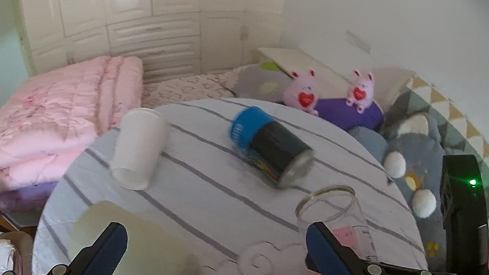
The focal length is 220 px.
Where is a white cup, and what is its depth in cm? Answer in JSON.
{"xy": [136, 151], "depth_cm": 24.9}
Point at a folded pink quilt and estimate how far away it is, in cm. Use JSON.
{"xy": [50, 127], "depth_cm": 64.0}
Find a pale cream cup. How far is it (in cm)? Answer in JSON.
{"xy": [139, 263], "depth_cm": 14.4}
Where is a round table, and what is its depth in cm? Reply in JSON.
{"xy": [206, 211], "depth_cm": 24.9}
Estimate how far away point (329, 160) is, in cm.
31.0
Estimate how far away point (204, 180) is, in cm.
28.1
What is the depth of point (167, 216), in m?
0.24
